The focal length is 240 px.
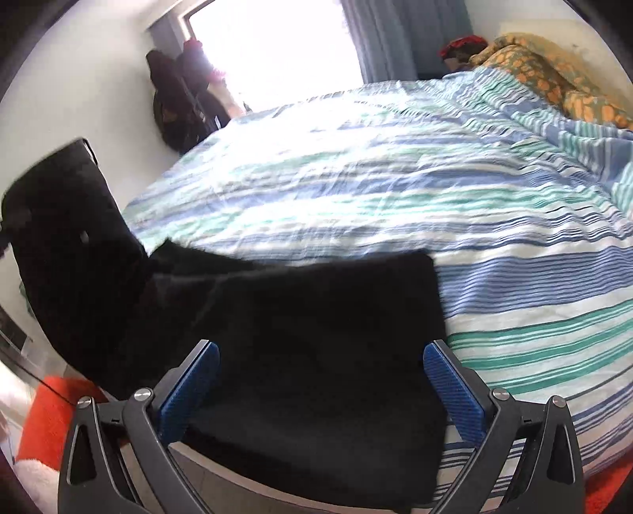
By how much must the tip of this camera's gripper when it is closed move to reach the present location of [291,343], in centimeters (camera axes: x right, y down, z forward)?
(-1.8, 1.2, 2.4)

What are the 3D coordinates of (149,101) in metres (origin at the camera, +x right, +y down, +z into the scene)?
(-1.642, -1.646, 1.532)

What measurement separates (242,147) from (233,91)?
1.48 meters

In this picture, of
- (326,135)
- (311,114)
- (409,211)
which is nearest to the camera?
(409,211)

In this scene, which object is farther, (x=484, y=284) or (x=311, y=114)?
(x=311, y=114)

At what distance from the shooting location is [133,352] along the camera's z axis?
0.536 ft

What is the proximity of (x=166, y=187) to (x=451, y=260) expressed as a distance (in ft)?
2.79

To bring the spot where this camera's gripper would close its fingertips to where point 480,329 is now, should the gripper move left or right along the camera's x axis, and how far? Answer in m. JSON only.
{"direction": "right", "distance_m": 0.106}

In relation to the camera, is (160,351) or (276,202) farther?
(276,202)

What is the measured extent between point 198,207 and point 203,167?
0.34 m

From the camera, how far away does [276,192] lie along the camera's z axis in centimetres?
36.6

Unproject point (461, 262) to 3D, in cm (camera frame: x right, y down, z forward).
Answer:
(11.4, -0.5, 16.9)

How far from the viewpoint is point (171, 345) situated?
0.546ft

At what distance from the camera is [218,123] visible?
1.79 meters

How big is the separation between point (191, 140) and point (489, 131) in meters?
2.51

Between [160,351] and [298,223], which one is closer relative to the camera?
[160,351]

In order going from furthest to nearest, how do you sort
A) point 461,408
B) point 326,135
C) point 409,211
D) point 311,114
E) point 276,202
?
point 311,114
point 326,135
point 276,202
point 409,211
point 461,408

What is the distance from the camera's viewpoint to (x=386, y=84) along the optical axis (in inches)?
41.10

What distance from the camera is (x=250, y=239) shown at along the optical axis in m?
0.29

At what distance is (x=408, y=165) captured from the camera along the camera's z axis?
311mm

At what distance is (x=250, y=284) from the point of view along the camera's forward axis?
0.592 feet

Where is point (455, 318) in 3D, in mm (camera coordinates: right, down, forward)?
(95, 34, 144)

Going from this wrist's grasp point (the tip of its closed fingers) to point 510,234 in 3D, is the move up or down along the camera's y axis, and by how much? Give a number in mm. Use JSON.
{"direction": "up", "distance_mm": 66}

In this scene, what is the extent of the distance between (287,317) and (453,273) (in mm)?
129

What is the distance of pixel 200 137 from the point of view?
1946mm

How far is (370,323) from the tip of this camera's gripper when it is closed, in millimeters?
39

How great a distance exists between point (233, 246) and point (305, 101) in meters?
1.27
